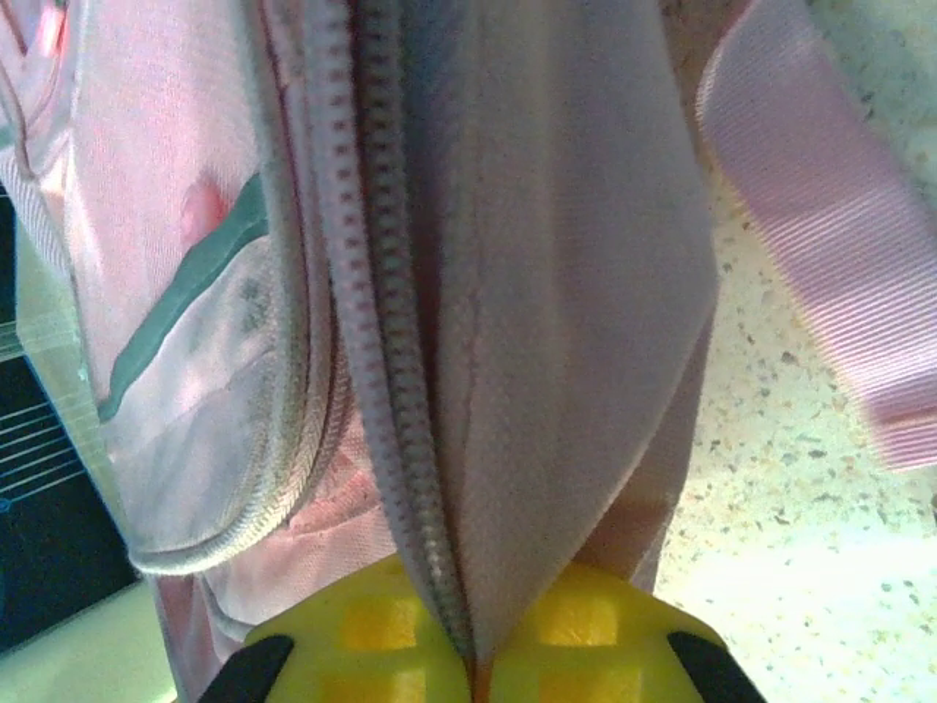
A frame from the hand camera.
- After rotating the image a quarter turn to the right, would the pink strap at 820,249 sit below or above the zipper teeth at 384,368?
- Below
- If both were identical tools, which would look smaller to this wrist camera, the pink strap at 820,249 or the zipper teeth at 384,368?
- The pink strap
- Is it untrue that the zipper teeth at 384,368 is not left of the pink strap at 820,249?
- Yes
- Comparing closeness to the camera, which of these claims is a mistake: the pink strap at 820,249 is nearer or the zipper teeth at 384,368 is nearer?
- The pink strap is nearer
